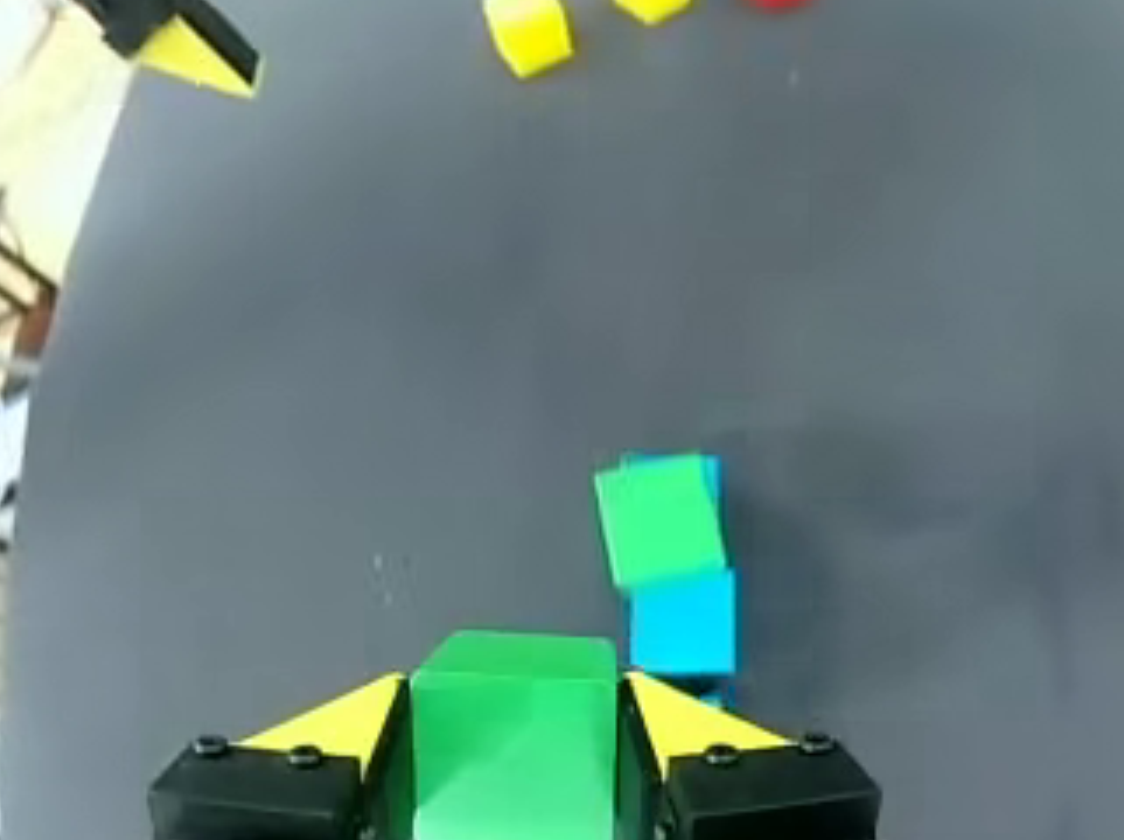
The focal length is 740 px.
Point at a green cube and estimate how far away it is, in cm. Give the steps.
Pixel: (653, 502)
Edges: (649, 459), (670, 580)
Apparent size = √((670 − 649)² + (580 − 459)²) = 123 px
True size ≈ 3.2 cm
Depth = focal length × true size / apparent size = 740 × 3.2 / 123 = 19.3 cm
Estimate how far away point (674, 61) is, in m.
0.321
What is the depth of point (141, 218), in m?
0.370
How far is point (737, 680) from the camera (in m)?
0.224
